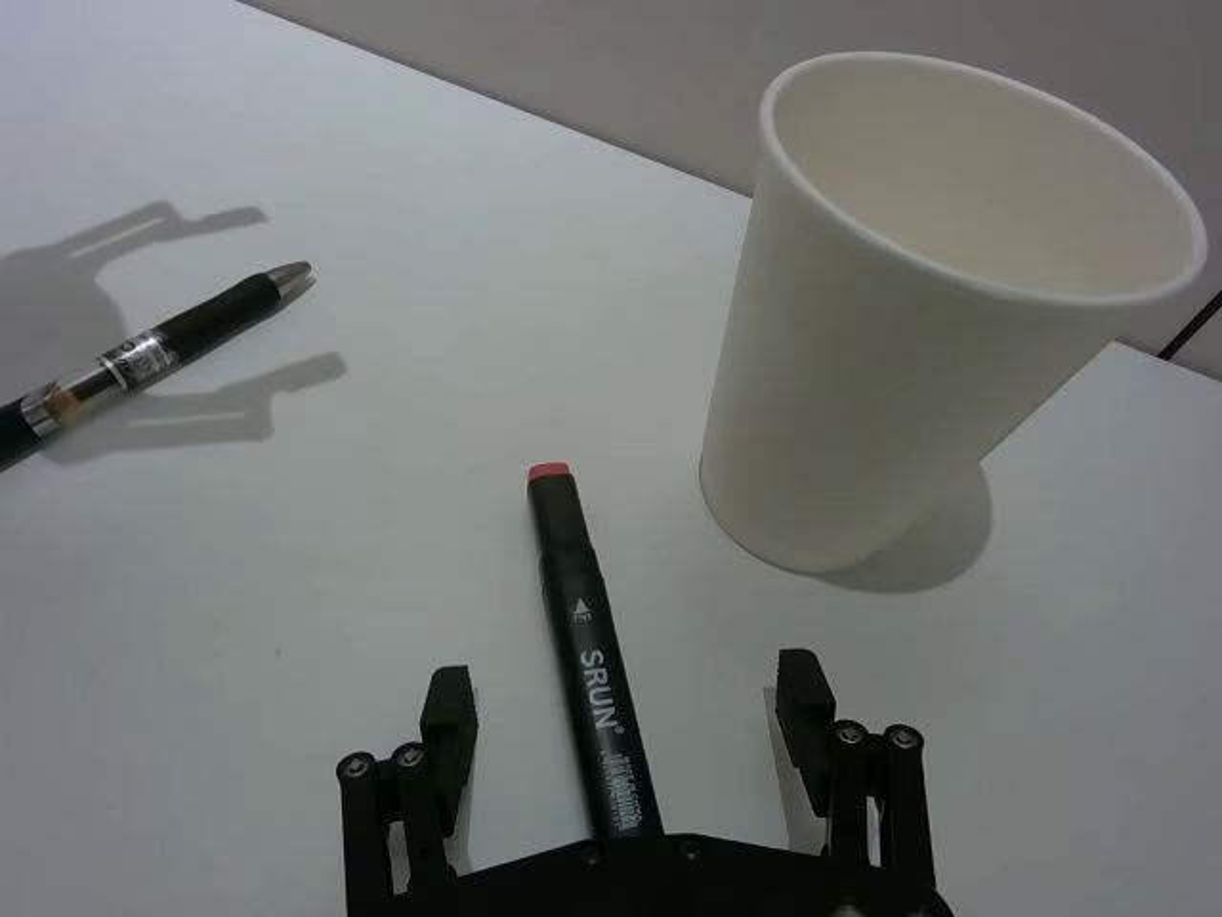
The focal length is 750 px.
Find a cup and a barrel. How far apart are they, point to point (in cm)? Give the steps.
Cup: at (917, 323), depth ≈ 12.9 cm
Barrel: at (583, 633), depth ≈ 18.6 cm
Gap in the image plane ≈ 8.9 cm
Depth gap = 18.6 - 12.9 = 5.7 cm
Total distance = √(gap in the image plane² + depth gap²) = √(8.9² + 5.7²) = 10.6 cm
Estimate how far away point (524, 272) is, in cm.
29.1
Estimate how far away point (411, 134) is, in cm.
33.6
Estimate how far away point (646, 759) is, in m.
0.17
